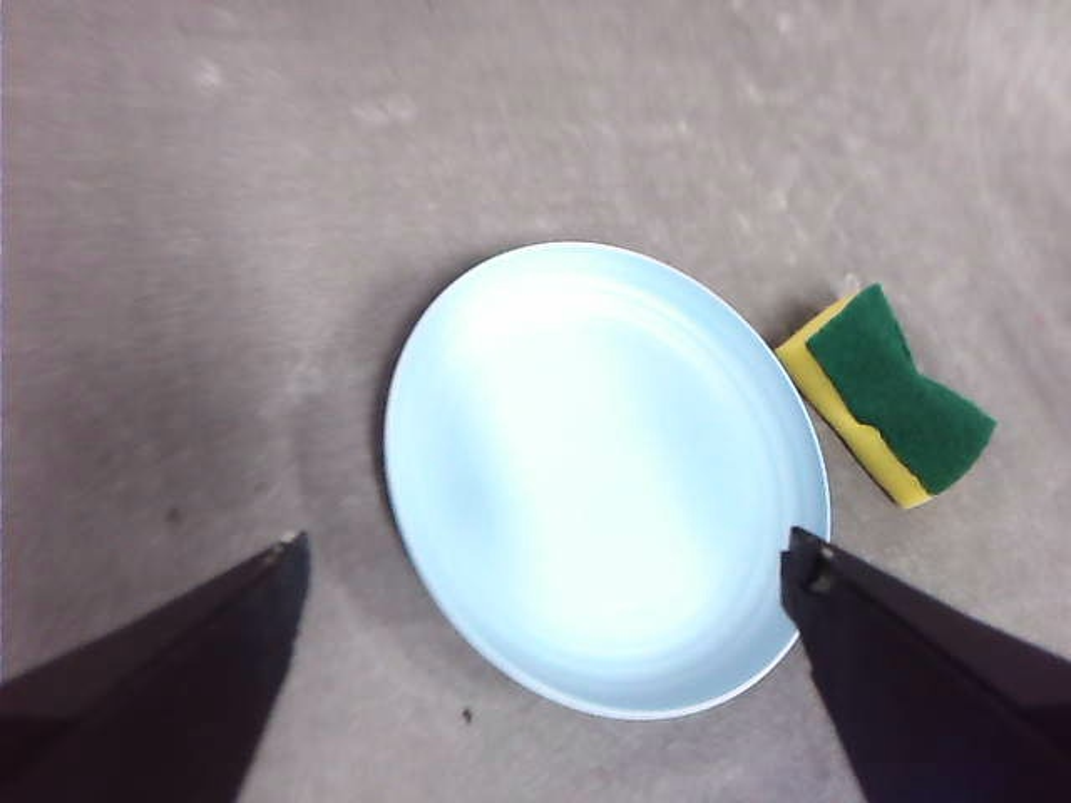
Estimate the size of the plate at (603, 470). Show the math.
Real size ≈ 20.2 cm
Opposite edges: (472, 270), (740, 692)
Apparent size = √((740 - 472)² + (692 - 270)²) = 500 px
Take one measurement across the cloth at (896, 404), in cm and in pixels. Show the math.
Real size ≈ 10.6 cm
Opposite edges: (818, 314), (960, 479)
Apparent size = √((960 - 818)² + (479 - 314)²) = 218 px
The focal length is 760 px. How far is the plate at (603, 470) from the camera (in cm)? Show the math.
Depth = focal length × real size / apparent size = 760 × 20.2 / 500 = 30.7 cm
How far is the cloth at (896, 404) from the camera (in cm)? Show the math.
Depth = focal length × real size / apparent size = 760 × 10.6 / 218 = 37.0 cm
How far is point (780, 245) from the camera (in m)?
0.436
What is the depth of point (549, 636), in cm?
28.7
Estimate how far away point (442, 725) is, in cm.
26.8
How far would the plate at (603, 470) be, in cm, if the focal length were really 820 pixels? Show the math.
Depth = focal length × real size / apparent size = 820 × 20.2 / 500 = 33.1 cm
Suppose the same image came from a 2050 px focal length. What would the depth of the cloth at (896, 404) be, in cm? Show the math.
Depth = focal length × real size / apparent size = 2050 × 10.6 / 218 = 99.7 cm
